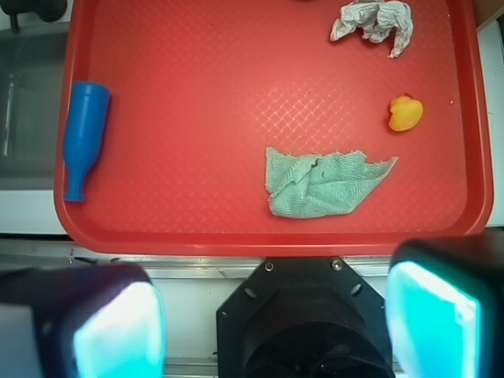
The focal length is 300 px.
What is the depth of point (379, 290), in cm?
27.7
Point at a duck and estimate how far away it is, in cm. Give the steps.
Location: (405, 113)
Opposite edges: (404, 131), (407, 97)
Apparent span = √((407 − 404)² + (131 − 97)²) = 34 px
Real span ≈ 3.2 cm
Distance from the camera = focal length × real span ÷ apparent span = 300 × 3.2 ÷ 34 = 28.2 cm
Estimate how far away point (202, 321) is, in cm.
27.2
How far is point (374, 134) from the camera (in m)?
0.29
